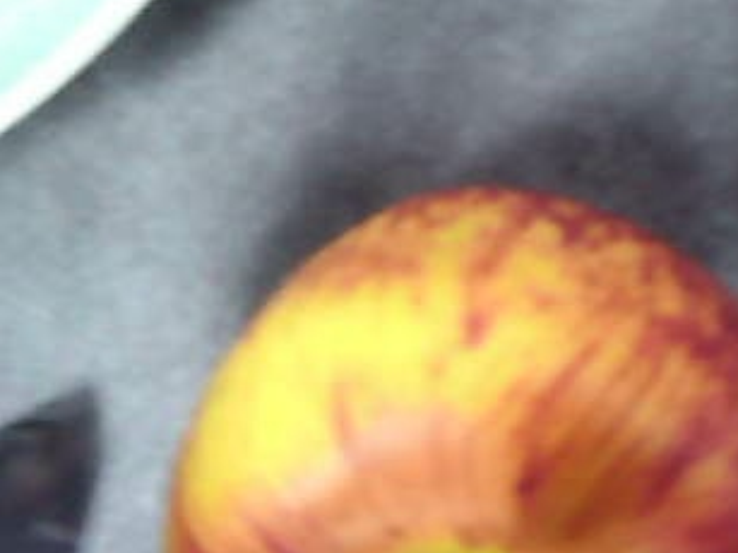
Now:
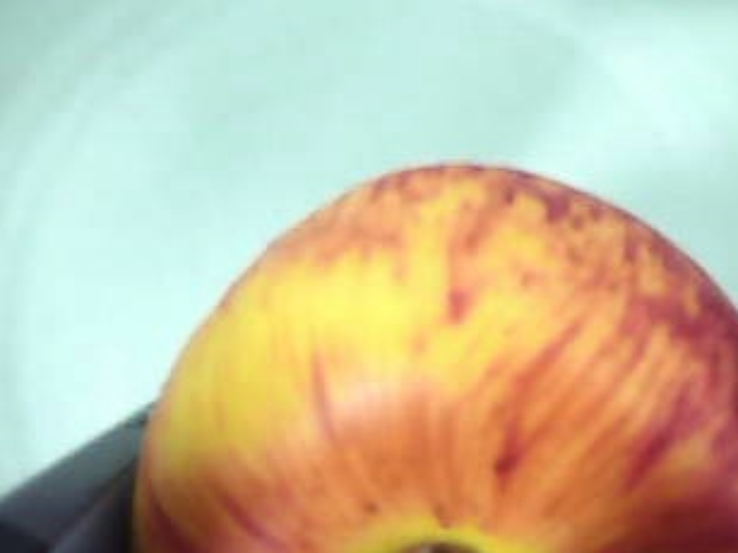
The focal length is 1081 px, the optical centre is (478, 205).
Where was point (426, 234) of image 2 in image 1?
moved
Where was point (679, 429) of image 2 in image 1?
moved
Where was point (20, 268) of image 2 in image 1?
out of view
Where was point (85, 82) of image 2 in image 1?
out of view
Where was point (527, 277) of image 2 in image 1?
moved
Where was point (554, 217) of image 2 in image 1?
moved
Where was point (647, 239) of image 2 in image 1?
moved
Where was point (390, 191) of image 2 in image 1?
moved
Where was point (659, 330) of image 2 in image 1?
moved
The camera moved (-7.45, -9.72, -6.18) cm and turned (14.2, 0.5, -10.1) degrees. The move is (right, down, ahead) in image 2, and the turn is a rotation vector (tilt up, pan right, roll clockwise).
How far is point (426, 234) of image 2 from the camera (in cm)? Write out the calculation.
Same point in image 1: it moved, so can't triangulate
Depth by eye ≈ 9.3 cm
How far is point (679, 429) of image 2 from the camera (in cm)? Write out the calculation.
Same point in image 1: it moved, so can't triangulate
Depth by eye ≈ 8.8 cm
